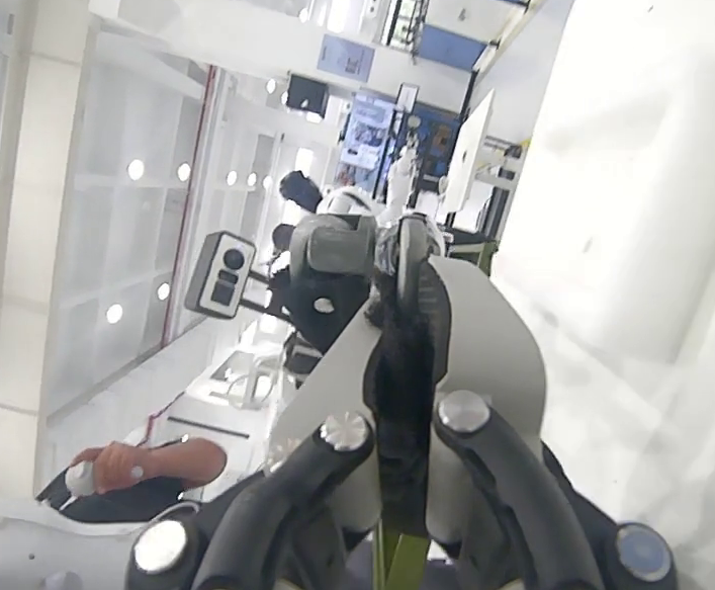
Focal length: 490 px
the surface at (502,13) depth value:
4.89 metres
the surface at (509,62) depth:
4.94 metres
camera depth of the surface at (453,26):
5.41 metres
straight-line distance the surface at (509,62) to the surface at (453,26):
0.91 metres
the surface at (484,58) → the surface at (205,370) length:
5.08 metres
